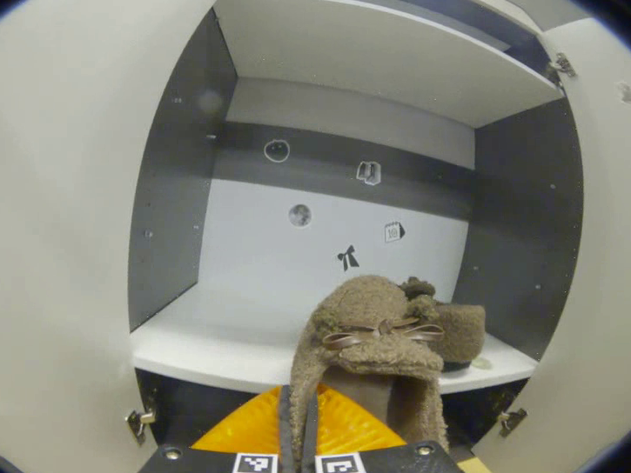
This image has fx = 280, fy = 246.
Input: Depth estimate for the point at column 365, row 184, please. Use centimetres. Use a full sentence.
Output: Along the camera's viewing axis, the point at column 365, row 184 is 47.4 cm out.
Input: Determine the distance from the point at column 379, row 229 to the point at column 220, row 168. Use centimetres. Use a full sentence.
Output: The point at column 220, row 168 lies at a distance from the point at column 379, row 229 of about 30.4 cm.
Input: Check if the point at column 506, row 365 is closer to camera than the point at column 391, row 217. (Y/N)
Output: Y
Input: Would you say the point at column 379, row 229 or the point at column 354, row 49 is farther from the camera? Use a full sentence.
Output: Between the point at column 379, row 229 and the point at column 354, row 49, the one lying at greater depth is the point at column 379, row 229.
Input: Estimate the distance between the camera and the point at column 187, row 296. Use centimetres. Use a full sentence.
Output: The distance from the camera to the point at column 187, row 296 is 39.6 cm.
Input: please estimate depth for the point at column 220, row 168
Use centimetres. Use a full sentence.
Output: The camera depth at the point at column 220, row 168 is 45.3 cm.
